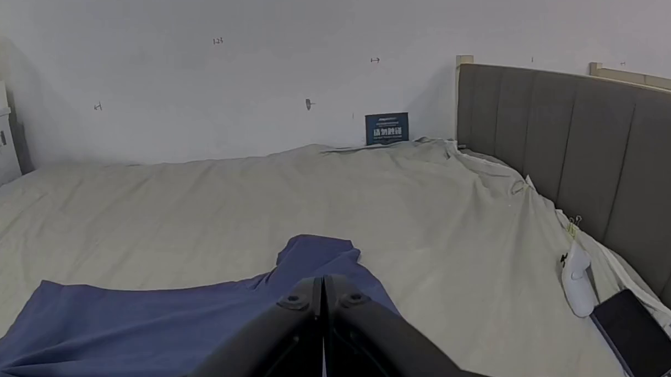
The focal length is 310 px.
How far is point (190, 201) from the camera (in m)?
0.788
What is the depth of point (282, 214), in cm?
69.5
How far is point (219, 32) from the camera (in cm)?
112.8
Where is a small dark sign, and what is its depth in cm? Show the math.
Position in the image: (381, 126)
Endpoints: (366, 130), (408, 127)
Size in the image = √((408 - 366)² + (130 - 127)²) = 42 px
Actual size ≈ 17.6 cm
Depth = focal length × actual size / size in the image = 310 × 17.6 / 42 = 129.9 cm
